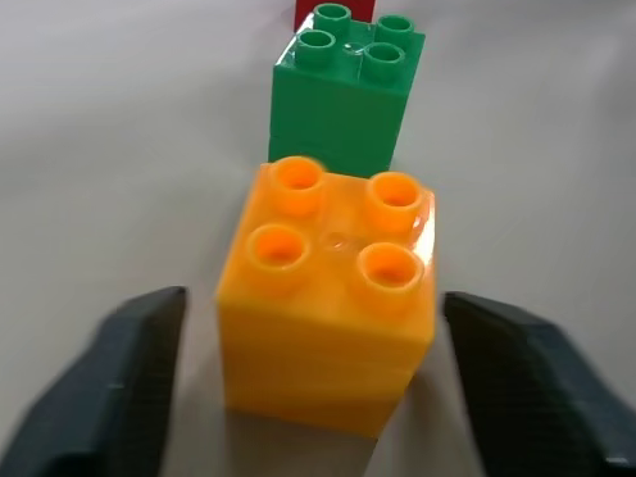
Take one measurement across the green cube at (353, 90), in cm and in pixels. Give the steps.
Physical size ≈ 3.2 cm
Edge pixels: (273, 76), (407, 101)
Apparent size = √((407 - 273)² + (101 - 76)²) = 136 px
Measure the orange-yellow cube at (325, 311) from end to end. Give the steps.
Physical size ≈ 4.7 cm
Edge pixels: (303, 422), (353, 177)
Apparent size = √((353 - 303)² + (422 - 177)²) = 250 px
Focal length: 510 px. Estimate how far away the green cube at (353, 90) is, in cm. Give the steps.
Depth = focal length · physical size / apparent size = 510 · 3.2 / 136 = 12.0 cm
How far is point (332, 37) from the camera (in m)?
0.120
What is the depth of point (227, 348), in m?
0.086
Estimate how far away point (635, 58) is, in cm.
18.8
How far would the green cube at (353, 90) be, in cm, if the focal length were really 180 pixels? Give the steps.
Depth = focal length · physical size / apparent size = 180 · 3.2 / 136 = 4.2 cm
